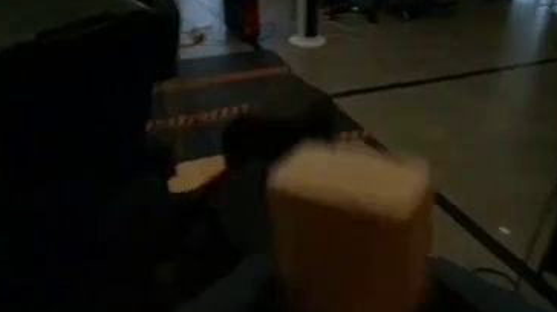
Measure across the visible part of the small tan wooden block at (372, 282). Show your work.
Physical size ≈ 2.7 cm
Endpoints: (281, 279), (426, 285)
Apparent size = √((426 − 281)² + (285 − 279)²) = 145 px
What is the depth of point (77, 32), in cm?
11.5
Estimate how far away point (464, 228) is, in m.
2.123
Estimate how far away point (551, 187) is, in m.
2.389
